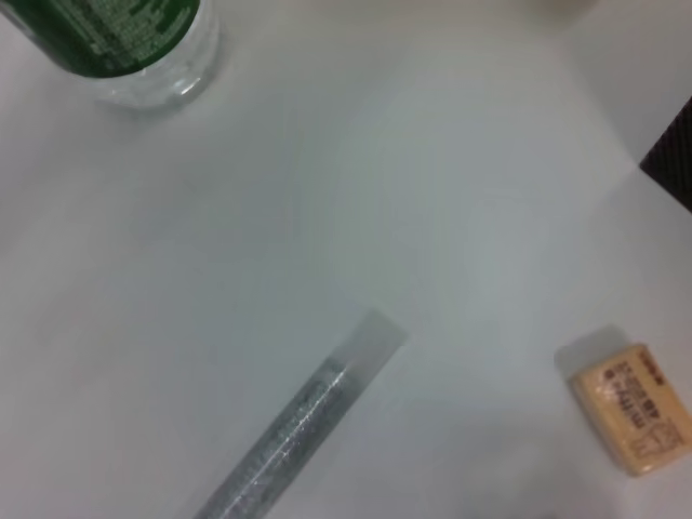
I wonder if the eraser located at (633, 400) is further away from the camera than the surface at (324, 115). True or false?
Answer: False
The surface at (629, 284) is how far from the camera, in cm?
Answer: Estimated at 20.3 centimetres.
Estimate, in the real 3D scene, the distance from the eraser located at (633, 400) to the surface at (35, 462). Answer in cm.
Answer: Around 18.3 centimetres.
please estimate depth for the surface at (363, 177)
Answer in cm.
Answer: 22.3 centimetres.
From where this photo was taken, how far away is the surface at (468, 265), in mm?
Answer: Roughly 211 millimetres from the viewpoint.
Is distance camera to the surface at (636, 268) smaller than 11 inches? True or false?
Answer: True
